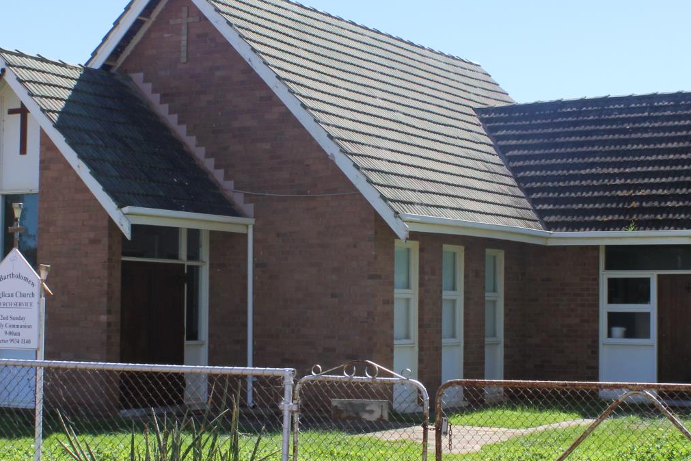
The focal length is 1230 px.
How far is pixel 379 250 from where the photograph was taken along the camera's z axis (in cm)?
1696

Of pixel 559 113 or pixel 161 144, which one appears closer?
pixel 161 144

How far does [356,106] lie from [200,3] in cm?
290

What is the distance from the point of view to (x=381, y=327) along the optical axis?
16879 millimetres

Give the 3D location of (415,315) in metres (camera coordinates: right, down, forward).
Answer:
(1.01, 1.24, 17.88)

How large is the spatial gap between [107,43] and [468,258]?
662 centimetres

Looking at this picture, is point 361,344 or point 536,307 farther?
point 536,307

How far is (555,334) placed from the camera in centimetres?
2045

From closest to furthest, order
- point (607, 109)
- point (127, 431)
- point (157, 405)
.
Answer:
point (127, 431) < point (157, 405) < point (607, 109)

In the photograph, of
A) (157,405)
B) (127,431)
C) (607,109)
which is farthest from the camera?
(607,109)

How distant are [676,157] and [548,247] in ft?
8.69

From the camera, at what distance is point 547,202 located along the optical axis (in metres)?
21.0

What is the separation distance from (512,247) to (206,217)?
19.3 feet

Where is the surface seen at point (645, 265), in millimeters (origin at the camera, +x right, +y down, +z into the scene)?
(4854, 558, 20035)

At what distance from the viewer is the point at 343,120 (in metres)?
18.3

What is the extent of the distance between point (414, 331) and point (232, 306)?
8.86 feet

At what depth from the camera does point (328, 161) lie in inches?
684

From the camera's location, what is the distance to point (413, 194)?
57.5 ft

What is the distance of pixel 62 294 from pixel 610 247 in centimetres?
906

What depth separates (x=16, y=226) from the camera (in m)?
17.1

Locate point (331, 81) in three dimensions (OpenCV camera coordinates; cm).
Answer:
(-22, -238, 1957)

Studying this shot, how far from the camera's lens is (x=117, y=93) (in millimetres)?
18831
